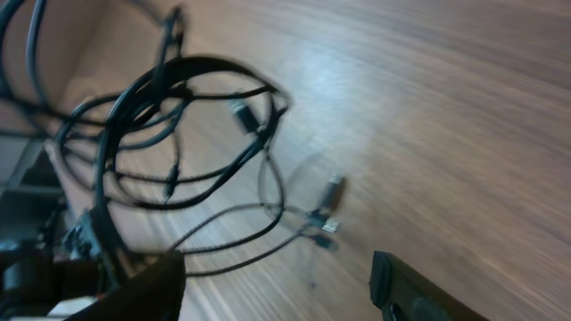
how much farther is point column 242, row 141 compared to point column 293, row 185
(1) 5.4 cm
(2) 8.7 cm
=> (1)
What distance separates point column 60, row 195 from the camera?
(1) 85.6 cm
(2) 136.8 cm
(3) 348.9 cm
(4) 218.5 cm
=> (4)
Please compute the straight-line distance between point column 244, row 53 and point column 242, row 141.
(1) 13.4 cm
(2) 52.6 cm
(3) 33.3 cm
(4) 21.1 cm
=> (1)
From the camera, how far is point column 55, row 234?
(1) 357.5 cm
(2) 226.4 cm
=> (2)
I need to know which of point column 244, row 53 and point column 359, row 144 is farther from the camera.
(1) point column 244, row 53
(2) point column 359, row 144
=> (1)
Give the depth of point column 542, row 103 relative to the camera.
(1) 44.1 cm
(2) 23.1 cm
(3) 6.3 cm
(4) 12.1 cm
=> (2)
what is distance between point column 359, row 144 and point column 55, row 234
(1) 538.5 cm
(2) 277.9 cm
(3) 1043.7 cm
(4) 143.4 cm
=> (2)
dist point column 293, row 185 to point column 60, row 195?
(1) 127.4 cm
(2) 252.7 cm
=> (2)
